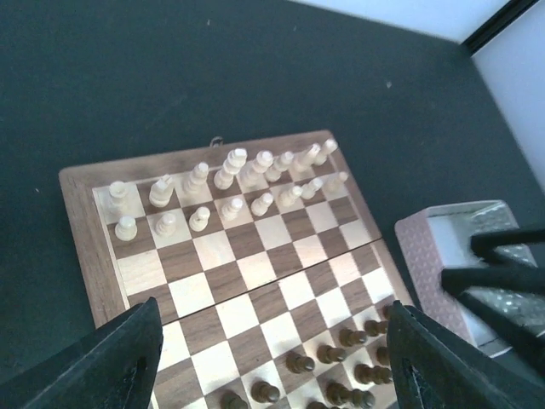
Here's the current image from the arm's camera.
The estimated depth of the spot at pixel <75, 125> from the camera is 305 millimeters.
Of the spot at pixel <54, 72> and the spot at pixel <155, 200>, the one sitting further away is the spot at pixel <54, 72>.
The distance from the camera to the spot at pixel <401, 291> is 359 millimeters.
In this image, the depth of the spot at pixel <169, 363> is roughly 243 millimeters.
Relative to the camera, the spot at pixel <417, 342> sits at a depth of 75 millimeters.
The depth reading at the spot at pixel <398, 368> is 86 millimeters.
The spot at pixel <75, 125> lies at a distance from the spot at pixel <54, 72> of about 61 millimeters.
